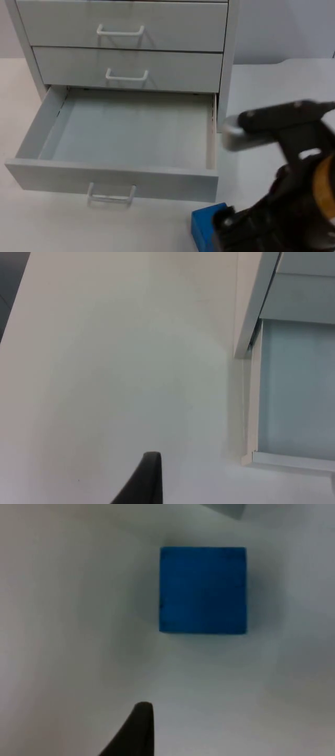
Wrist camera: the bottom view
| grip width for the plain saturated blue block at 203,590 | 5 cm |
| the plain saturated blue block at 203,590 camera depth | 18 cm |
